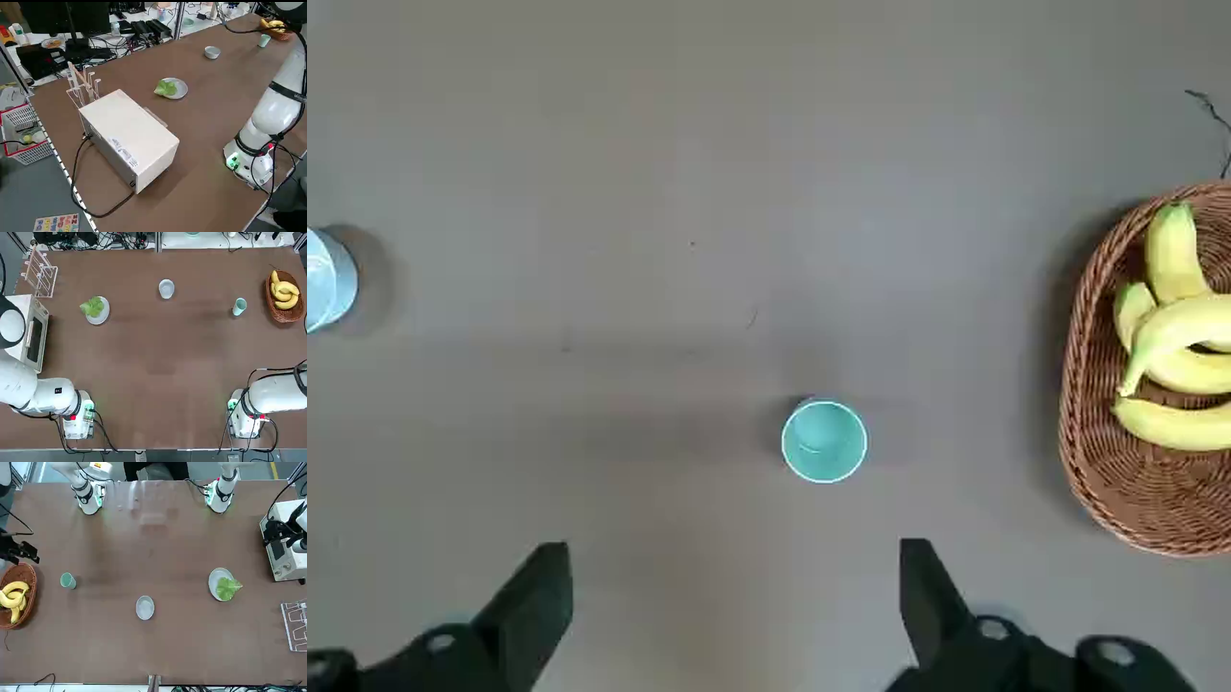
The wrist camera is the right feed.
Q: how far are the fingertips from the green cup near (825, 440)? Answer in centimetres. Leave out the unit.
42.2

